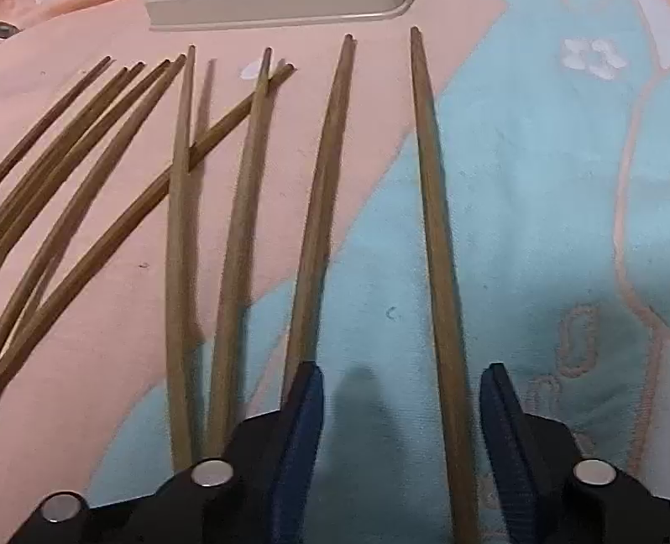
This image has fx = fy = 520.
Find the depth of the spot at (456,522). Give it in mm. Seen from the camera, the spot at (456,522) lies at a depth of 114 millimetres.
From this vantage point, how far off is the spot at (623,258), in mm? The distance between the lens and the spot at (623,258) is 144 millimetres.
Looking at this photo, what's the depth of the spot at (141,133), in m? In camera coordinates, the spot at (141,133) has a depth of 0.245 metres.
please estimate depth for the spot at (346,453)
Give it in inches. The estimated depth of the spot at (346,453) from the camera is 5.2 inches.
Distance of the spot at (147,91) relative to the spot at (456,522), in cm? The distance separating the spot at (456,522) and the spot at (147,91) is roughly 26.8 centimetres.
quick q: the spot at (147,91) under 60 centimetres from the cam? Yes.
